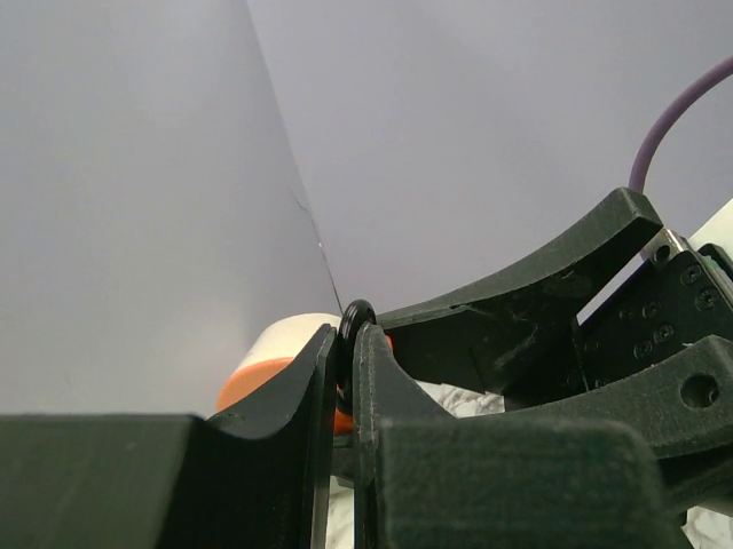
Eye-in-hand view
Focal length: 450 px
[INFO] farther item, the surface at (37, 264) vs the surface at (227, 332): surface at (227, 332)
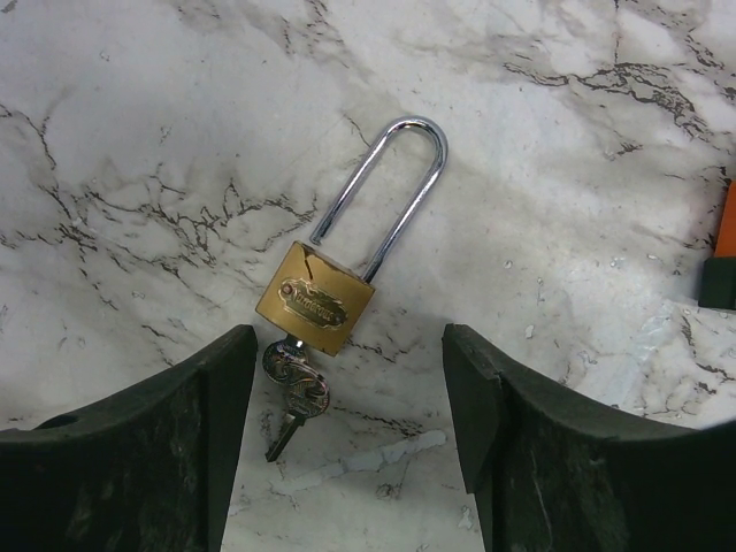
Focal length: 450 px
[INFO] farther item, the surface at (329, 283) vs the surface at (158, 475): surface at (329, 283)
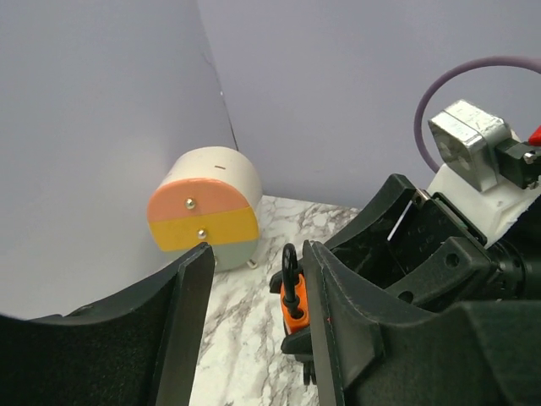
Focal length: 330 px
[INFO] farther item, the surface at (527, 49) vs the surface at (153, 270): surface at (153, 270)
